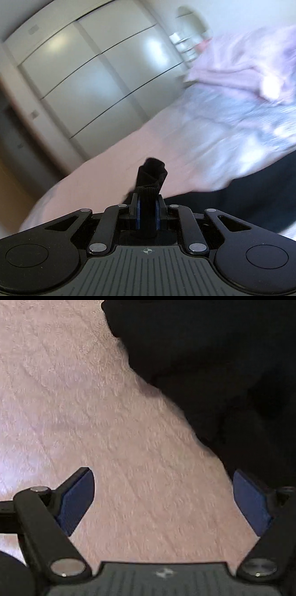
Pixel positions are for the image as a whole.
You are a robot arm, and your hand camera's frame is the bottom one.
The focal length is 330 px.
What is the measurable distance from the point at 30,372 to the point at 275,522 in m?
0.41

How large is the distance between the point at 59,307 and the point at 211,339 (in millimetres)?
259

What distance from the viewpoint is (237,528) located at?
27.5 centimetres

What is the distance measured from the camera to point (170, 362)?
13.13 inches

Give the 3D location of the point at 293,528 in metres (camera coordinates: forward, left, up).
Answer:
(0.077, -0.037, -0.022)

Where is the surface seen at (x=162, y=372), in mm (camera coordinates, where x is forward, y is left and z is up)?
(338, -15, 80)

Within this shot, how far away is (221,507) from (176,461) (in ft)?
0.21

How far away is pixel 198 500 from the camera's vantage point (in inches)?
11.60

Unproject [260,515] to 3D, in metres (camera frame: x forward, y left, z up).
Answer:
(0.098, -0.035, -0.022)

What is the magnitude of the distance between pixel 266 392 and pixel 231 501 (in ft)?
0.35

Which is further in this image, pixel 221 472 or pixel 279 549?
pixel 221 472

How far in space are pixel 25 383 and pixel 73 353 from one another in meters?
0.08

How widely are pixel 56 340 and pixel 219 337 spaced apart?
23.1 centimetres

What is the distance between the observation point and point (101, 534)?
0.31m

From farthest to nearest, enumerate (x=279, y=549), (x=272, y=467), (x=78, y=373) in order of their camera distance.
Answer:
(x=78, y=373)
(x=272, y=467)
(x=279, y=549)

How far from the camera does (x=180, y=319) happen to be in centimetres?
35.3

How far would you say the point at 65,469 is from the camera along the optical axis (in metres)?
0.35

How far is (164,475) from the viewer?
0.31 m

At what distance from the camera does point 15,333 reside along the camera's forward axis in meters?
0.45

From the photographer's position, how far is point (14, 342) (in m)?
0.45

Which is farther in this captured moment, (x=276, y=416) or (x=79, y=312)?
(x=79, y=312)

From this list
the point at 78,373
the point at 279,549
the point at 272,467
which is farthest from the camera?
the point at 78,373
